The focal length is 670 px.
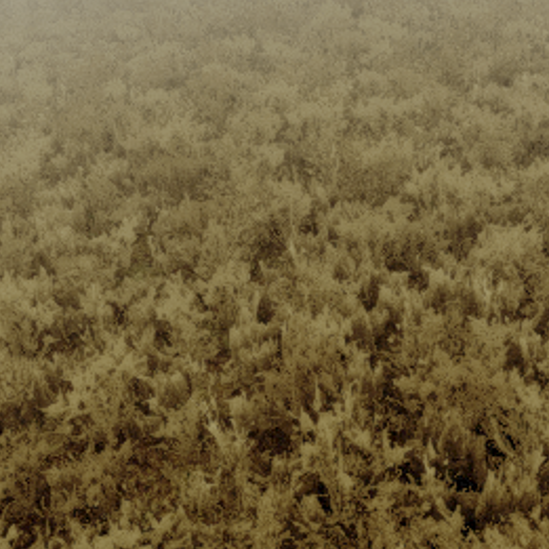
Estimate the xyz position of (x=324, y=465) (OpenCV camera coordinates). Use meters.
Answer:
(0.25, 1.00, 3.90)

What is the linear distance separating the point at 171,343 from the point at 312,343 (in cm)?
127

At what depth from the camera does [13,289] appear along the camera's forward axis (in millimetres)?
4949

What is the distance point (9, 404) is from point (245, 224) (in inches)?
99.0

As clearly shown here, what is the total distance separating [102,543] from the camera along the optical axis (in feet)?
10.9

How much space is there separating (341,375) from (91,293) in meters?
1.96

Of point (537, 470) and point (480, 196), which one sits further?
point (480, 196)

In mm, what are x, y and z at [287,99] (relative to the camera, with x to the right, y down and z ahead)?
(145, -2193, 8165)

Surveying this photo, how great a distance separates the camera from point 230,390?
15.9ft

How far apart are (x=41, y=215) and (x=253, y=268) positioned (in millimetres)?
2221

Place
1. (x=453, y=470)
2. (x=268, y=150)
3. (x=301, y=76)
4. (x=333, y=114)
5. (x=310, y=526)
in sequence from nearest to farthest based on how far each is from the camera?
(x=310, y=526) < (x=453, y=470) < (x=268, y=150) < (x=333, y=114) < (x=301, y=76)

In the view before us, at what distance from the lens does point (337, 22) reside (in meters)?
10.4

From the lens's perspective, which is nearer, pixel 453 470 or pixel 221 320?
pixel 453 470

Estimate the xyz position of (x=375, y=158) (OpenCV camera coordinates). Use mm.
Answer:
(924, -1109, 6283)

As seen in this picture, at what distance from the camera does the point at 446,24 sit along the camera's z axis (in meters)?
10.7

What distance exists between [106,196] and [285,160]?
2085 mm

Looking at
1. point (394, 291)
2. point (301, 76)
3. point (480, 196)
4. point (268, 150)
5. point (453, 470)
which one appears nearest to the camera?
point (453, 470)

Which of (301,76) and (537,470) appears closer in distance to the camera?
(537,470)

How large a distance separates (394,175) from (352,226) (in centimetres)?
102

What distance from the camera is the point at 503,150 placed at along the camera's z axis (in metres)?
6.84

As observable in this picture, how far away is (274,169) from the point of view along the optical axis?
687cm

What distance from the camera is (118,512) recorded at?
12.4 ft
